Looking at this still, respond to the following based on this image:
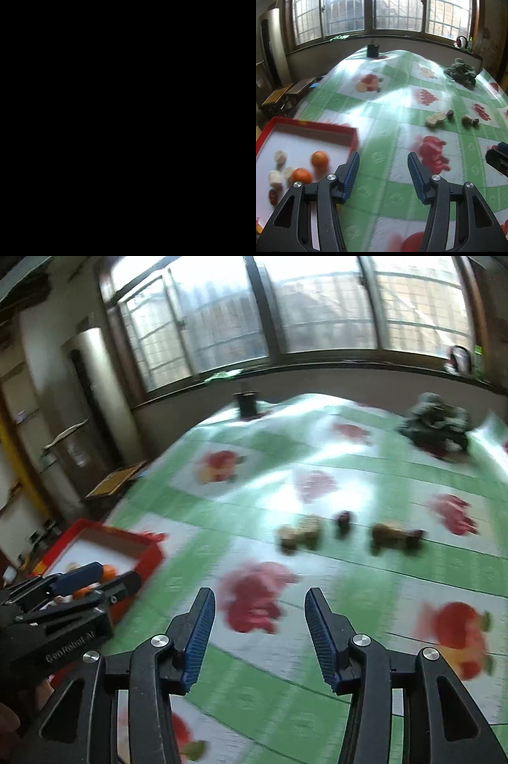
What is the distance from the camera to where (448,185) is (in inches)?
2.61

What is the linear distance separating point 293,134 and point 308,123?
0.171 feet

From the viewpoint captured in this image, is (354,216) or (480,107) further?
(480,107)

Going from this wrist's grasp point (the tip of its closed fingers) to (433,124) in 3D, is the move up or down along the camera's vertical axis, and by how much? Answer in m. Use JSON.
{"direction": "up", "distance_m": 0.040}

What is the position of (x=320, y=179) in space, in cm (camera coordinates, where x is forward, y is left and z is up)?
(16.6, 10.2, -8.8)

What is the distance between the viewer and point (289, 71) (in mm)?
1284

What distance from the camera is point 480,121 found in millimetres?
276

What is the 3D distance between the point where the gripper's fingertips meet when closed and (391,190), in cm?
7.6

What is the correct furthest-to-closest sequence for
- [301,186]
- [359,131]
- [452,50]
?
[452,50], [359,131], [301,186]

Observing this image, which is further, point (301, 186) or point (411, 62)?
point (411, 62)

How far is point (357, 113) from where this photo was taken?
29.0 centimetres

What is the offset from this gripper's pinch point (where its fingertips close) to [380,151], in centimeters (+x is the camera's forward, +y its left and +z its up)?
(8.8, 0.4, -1.1)

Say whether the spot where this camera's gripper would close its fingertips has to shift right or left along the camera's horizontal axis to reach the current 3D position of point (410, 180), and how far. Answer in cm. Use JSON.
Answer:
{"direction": "right", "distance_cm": 4.6}

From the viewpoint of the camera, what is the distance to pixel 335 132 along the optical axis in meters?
0.232

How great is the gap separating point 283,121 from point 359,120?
0.696ft

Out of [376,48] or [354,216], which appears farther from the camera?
[376,48]

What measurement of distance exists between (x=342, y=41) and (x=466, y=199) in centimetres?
156.6

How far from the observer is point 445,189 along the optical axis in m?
0.063

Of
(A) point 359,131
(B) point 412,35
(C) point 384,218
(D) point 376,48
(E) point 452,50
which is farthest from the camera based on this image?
(B) point 412,35

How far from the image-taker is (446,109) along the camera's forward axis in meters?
0.305

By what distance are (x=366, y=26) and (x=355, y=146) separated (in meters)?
1.493

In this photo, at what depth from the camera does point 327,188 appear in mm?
64

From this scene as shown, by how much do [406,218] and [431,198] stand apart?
112mm

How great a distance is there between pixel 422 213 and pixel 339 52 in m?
1.583

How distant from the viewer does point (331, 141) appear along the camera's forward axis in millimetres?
222

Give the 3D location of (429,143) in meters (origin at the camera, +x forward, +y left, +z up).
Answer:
(0.228, -0.095, -0.036)

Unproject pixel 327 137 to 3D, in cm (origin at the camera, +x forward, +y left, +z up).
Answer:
(22.8, 11.4, -2.4)
